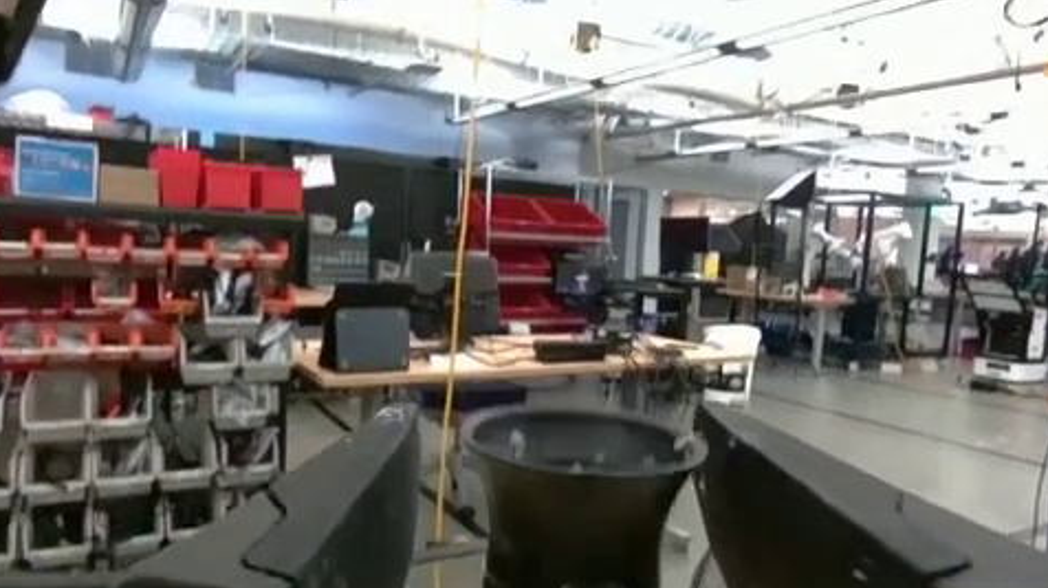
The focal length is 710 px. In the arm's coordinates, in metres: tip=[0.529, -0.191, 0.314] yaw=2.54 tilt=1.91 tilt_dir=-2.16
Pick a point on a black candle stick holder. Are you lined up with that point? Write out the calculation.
Black candle stick holder: pixel (577, 507)
Going straight down, the gripper lands at: (550, 515)
Offset right in the image ≈ 0.004 m
Offset up in the image ≈ -0.002 m
Image right, in the arm's axes = (cos(yaw), sin(yaw)) = (cos(2.54), sin(2.54)) = (-0.824, 0.566)
Image up, in the arm's axes = (-sin(yaw), cos(yaw)) = (-0.566, -0.824)
Move = offset right × image right + offset up × image up = 0.004 × (-0.824, 0.566) + (-0.002) × (-0.566, -0.824) = (-0.002, 0.004) m
New position = tip + move = (0.529, -0.191) + (-0.002, 0.004) = (0.527, -0.187) m
Distance to move = √((-0.002)² + 0.004²) = 0.004 m
Lined up (within 0.02 m)? 0.004 < 0.02, so yes
